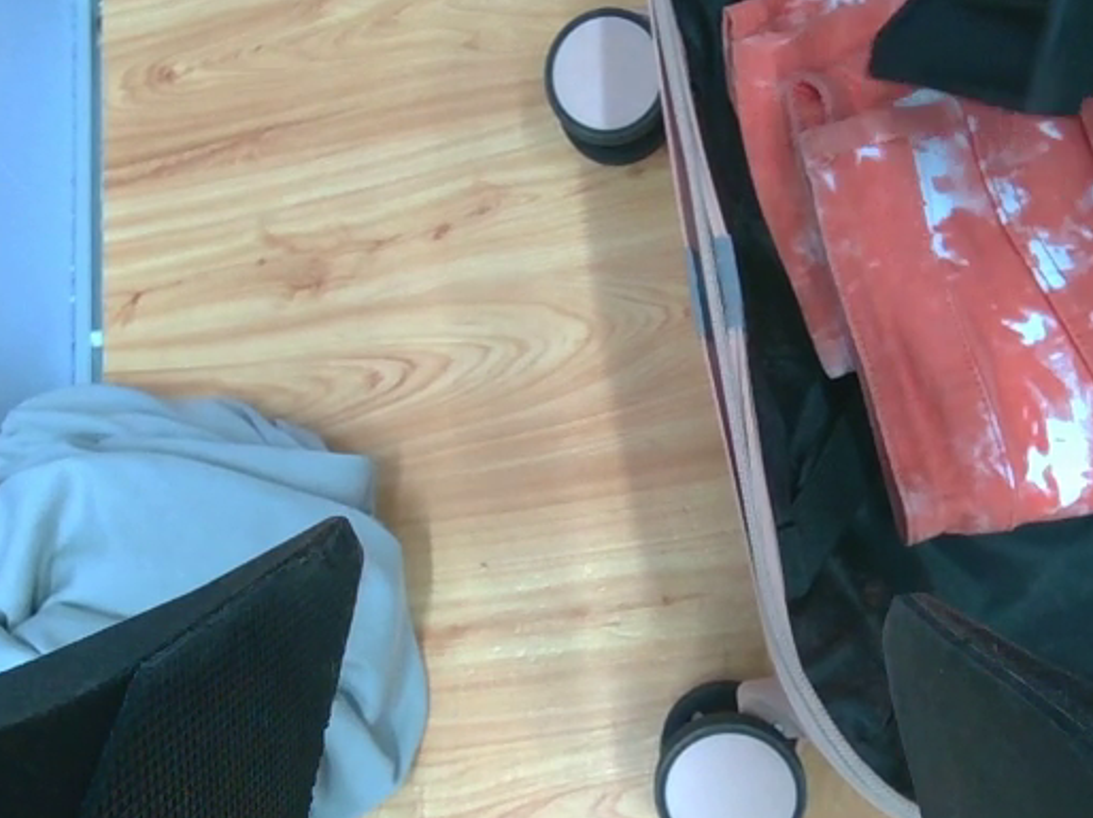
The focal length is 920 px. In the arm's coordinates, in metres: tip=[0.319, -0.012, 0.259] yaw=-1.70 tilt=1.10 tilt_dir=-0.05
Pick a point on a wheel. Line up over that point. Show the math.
Wheel: at (732, 787)
Where the gripper would land: (711, 654)
Gap right in the image ≈ 0.010 m
Gap up in the image ≈ -0.048 m
Image right, in the arm's axes = (cos(yaw), sin(yaw)) = (cos(-1.70), sin(-1.70)) = (-0.129, -0.992)
Image up, in the arm's axes = (-sin(yaw), cos(yaw)) = (0.992, -0.129)
Move = gap right * image right + gap up * image up = 0.010 * (-0.129, -0.992) + (-0.048) * (0.992, -0.129) = (-0.049, -0.004) m
New position = tip + move = (0.319, -0.012) + (-0.049, -0.004) = (0.270, -0.016) m
Length of the move = sqrt((-0.049)^2 + (-0.004)^2) = 0.049 m
Lined up to begin with (within 0.02 m)? 0.049 >= 0.02, so no
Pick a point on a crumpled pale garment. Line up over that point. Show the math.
Crumpled pale garment: at (130, 523)
Where the gripper would land: (711, 654)
Gap right in the image ≈ -0.216 m
Gap up in the image ≈ 0.043 m
Image right, in the arm's axes = (cos(yaw), sin(yaw)) = (cos(-1.70), sin(-1.70)) = (-0.129, -0.992)
Image up, in the arm's axes = (-sin(yaw), cos(yaw)) = (0.992, -0.129)
Move = gap right * image right + gap up * image up = -0.216 * (-0.129, -0.992) + 0.043 * (0.992, -0.129) = (0.071, 0.209) m
New position = tip + move = (0.319, -0.012) + (0.071, 0.209) = (0.390, 0.197) m
Length of the move = sqrt(0.071^2 + 0.209^2) = 0.221 m
Lined up to begin with (within 0.02 m)? 0.221 >= 0.02, so no
